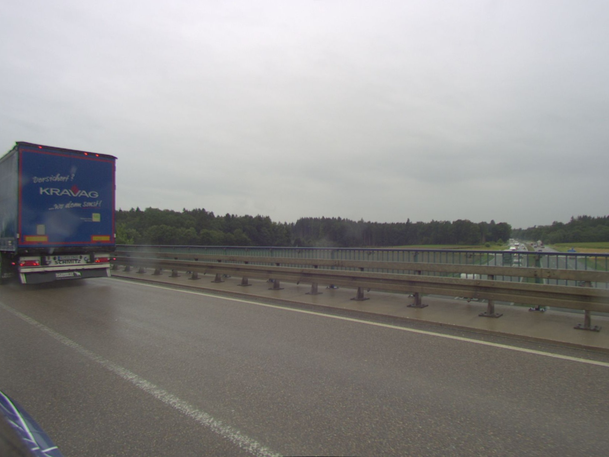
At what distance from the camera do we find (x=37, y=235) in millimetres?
9964

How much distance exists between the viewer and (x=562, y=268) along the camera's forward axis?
5.47 metres

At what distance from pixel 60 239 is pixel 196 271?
12.0ft

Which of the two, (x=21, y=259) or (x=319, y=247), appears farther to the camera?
(x=21, y=259)

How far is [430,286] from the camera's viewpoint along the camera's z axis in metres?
6.57

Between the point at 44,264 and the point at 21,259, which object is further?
the point at 21,259

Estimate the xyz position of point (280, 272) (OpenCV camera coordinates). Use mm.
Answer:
(-586, 1043, 9387)

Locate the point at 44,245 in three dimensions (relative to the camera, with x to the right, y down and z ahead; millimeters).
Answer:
(-6656, 414, 10041)

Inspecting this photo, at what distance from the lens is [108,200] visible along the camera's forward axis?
1123 centimetres

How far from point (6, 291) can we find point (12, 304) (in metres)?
2.69

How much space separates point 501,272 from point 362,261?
345 cm

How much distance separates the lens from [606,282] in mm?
5725

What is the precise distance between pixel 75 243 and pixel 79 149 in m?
2.53

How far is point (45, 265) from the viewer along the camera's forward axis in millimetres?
10201

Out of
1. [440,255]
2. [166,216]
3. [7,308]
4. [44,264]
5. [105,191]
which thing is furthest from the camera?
[166,216]

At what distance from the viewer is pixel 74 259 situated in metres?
10.7

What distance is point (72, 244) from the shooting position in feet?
34.4

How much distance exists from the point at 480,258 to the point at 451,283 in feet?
3.54

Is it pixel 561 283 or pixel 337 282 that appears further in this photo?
pixel 337 282

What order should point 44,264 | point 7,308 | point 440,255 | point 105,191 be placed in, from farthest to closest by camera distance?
point 105,191
point 44,264
point 7,308
point 440,255

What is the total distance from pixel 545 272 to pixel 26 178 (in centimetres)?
1175

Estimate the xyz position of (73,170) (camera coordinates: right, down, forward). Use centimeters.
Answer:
(-628, -155, 1063)

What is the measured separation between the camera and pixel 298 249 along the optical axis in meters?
10.5
